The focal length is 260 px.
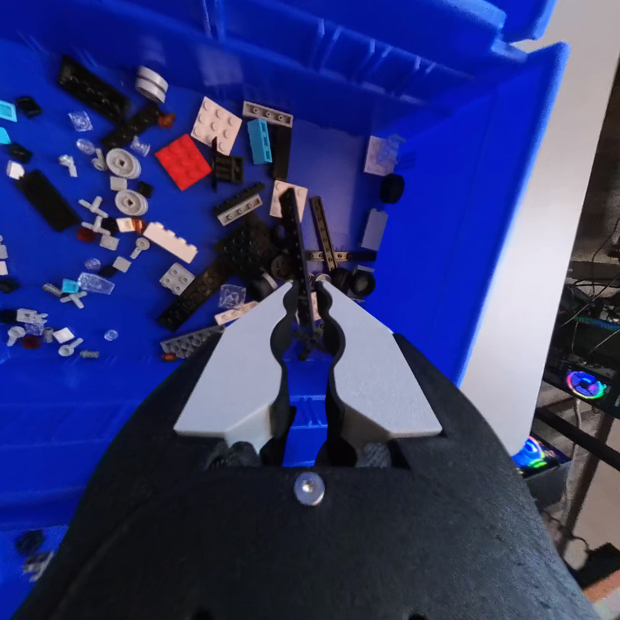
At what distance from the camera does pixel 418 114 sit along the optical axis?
0.160 m

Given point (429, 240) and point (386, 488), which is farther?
point (429, 240)

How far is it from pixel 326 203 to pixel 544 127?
0.125 m

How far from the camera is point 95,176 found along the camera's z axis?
16.2cm

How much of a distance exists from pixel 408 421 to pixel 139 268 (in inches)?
7.65

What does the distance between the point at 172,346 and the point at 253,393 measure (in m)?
0.155

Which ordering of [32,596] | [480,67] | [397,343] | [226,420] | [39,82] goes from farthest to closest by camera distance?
[39,82] > [480,67] > [397,343] > [226,420] > [32,596]

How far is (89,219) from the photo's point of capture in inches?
6.61

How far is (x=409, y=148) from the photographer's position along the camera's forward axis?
0.189m

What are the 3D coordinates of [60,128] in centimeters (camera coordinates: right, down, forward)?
(-14.5, -10.6, 15.2)

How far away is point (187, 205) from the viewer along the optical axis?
0.179 meters

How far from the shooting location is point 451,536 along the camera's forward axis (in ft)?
0.148

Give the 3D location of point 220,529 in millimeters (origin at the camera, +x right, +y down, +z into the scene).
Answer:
(-15, 38, 45)

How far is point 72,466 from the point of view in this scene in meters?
0.126

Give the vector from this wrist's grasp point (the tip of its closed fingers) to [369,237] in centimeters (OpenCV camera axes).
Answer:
(5.0, -4.4, 5.8)

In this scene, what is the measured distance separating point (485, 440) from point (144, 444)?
82 mm

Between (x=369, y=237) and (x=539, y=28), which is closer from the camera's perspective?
(x=539, y=28)

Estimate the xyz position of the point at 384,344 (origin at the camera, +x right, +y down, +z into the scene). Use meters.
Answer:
(0.027, 0.012, 0.092)

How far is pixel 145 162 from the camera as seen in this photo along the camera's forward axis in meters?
0.167

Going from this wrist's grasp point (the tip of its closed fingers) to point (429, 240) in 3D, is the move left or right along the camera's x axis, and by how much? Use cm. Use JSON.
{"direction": "right", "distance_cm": 8.0}

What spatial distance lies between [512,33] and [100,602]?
212 millimetres

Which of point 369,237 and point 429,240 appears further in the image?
point 369,237

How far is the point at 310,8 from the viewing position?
0.333ft

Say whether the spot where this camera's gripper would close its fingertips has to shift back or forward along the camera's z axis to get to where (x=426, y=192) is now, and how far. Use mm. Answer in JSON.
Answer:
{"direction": "forward", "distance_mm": 23}

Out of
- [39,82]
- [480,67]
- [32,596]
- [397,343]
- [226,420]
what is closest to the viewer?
[32,596]

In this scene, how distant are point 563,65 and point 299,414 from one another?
0.711ft

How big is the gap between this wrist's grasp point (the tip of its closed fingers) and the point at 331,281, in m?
0.060
